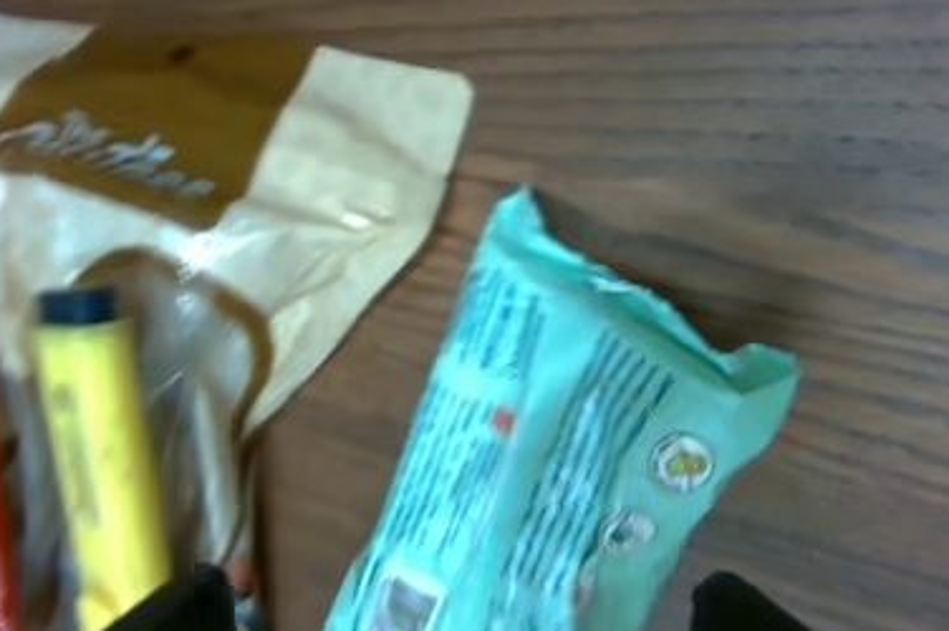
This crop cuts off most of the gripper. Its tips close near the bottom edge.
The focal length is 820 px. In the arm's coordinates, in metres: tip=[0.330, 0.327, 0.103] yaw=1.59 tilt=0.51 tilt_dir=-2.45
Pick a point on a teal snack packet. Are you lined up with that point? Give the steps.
Teal snack packet: pixel (541, 493)
Spot straight below the gripper: (594, 470)
Offset right in the image: about -0.011 m
Offset up in the image: about -0.006 m
Image right, in the arm's axes = (cos(yaw), sin(yaw)) = (cos(1.59), sin(1.59)) = (-0.019, 1.000)
Image up, in the arm's axes = (-sin(yaw), cos(yaw)) = (-1.000, -0.019)
Move = offset right * image right + offset up * image up = -0.011 * (-0.019, 1.000) + (-0.006) * (-1.000, -0.019) = (0.006, -0.011) m
Goal = tip + move = (0.330, 0.327) + (0.006, -0.011) = (0.336, 0.316) m
Distance to move = sqrt(0.006^2 + (-0.011)^2) = 0.013 m
Lined up (within 0.02 m)? 0.013 < 0.02, so yes
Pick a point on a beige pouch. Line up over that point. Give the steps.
Beige pouch: pixel (177, 140)
Spot straight below the gripper: (594, 470)
Offset right in the image: about -0.103 m
Offset up in the image: about 0.072 m
Image right, in the arm's axes = (cos(yaw), sin(yaw)) = (cos(1.59), sin(1.59)) = (-0.019, 1.000)
Image up, in the arm's axes = (-sin(yaw), cos(yaw)) = (-1.000, -0.019)
Move = offset right * image right + offset up * image up = -0.103 * (-0.019, 1.000) + 0.072 * (-1.000, -0.019) = (-0.070, -0.104) m
Goal = tip + move = (0.330, 0.327) + (-0.070, -0.104) = (0.260, 0.223) m
Distance to move = sqrt((-0.070)^2 + (-0.104)^2) = 0.125 m
Lined up before moving (within 0.02 m)? 0.125 >= 0.02, so no
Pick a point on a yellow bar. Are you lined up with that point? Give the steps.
Yellow bar: pixel (102, 453)
Spot straight below the gripper: (594, 470)
Offset right in the image: about -0.111 m
Offset up in the image: about -0.002 m
Image right, in the arm's axes = (cos(yaw), sin(yaw)) = (cos(1.59), sin(1.59)) = (-0.019, 1.000)
Image up, in the arm's axes = (-sin(yaw), cos(yaw)) = (-1.000, -0.019)
Move = offset right * image right + offset up * image up = -0.111 * (-0.019, 1.000) + (-0.002) * (-1.000, -0.019) = (0.004, -0.111) m
Goal = tip + move = (0.330, 0.327) + (0.004, -0.111) = (0.334, 0.216) m
Distance to move = sqrt(0.004^2 + (-0.111)^2) = 0.111 m
Lined up (within 0.02 m)? 0.111 >= 0.02, so no
